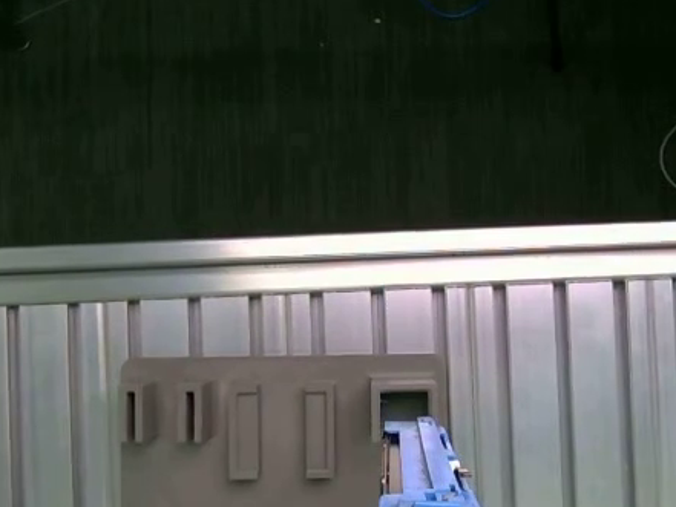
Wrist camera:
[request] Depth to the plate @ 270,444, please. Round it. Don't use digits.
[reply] thirty-eight centimetres
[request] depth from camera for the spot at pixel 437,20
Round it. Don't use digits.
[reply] one hundred twenty-six centimetres
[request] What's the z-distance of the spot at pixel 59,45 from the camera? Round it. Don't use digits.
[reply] one hundred thirty centimetres
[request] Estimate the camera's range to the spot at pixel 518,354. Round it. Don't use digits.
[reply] thirty-eight centimetres
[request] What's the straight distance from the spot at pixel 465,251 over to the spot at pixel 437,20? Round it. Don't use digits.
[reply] ninety-nine centimetres
